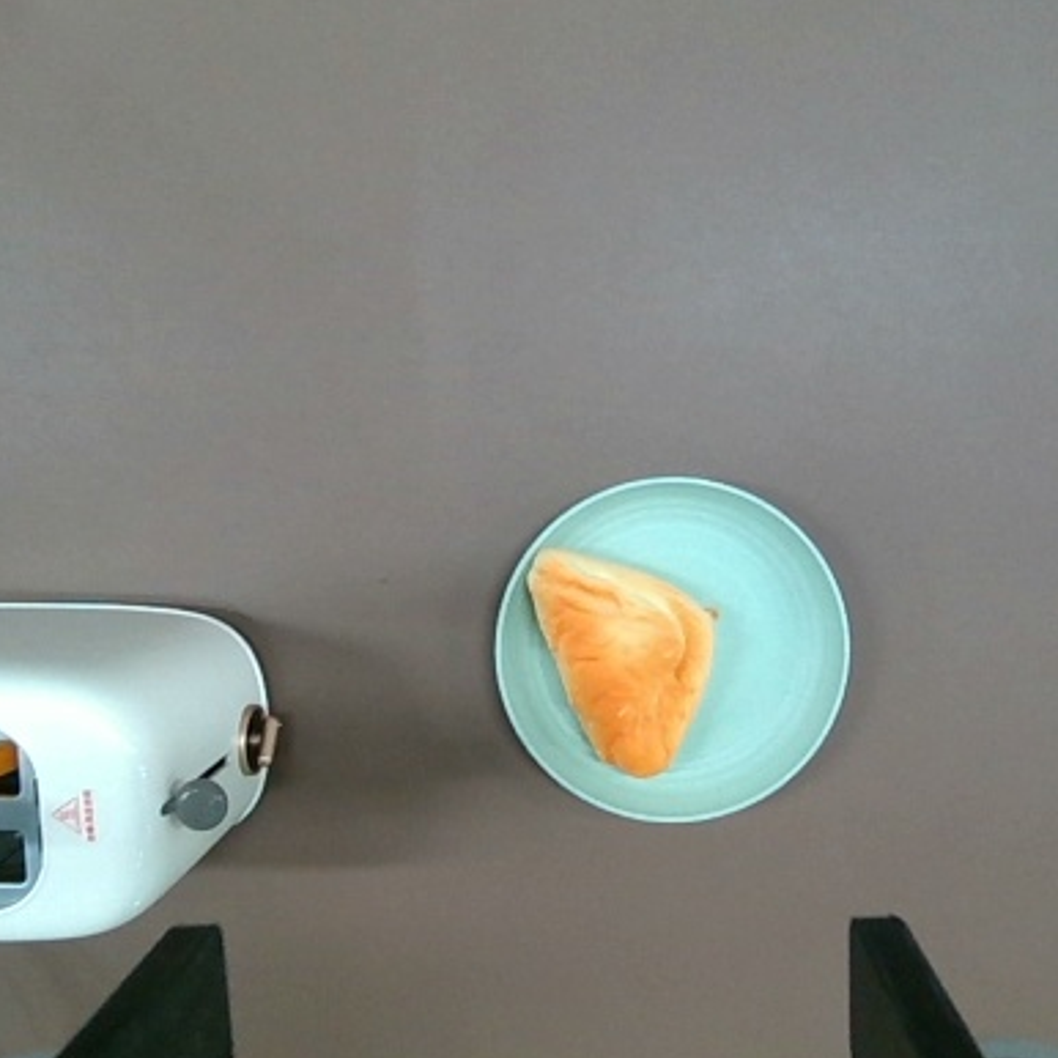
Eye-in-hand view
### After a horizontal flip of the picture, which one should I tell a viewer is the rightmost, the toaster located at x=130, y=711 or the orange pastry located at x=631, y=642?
The toaster.

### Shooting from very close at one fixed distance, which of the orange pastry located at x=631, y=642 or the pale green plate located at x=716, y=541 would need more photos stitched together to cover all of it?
The pale green plate.

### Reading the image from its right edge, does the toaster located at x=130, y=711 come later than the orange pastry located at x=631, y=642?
Yes.

